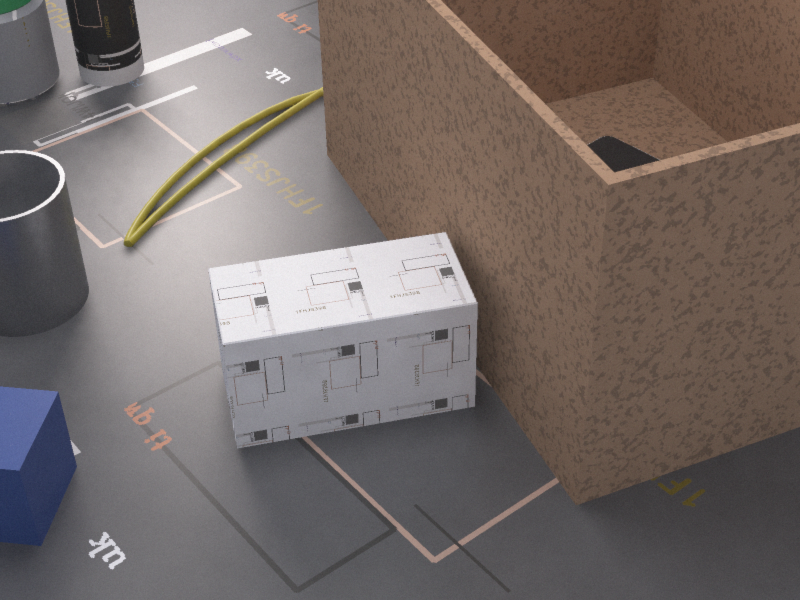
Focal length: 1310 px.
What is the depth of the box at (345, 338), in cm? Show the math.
Physical span: about 14.9 cm
Edge pixels: (221, 358), (476, 319)
Span in the image = sqrt((476 - 221)^2 + (358 - 319)^2) = 258 px
Distance from the camera = focal length * physical span / span in the image = 1310 * 14.9 / 258 = 75.7 cm
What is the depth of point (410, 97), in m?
0.818
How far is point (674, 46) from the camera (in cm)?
106.3
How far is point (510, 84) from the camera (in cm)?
67.5
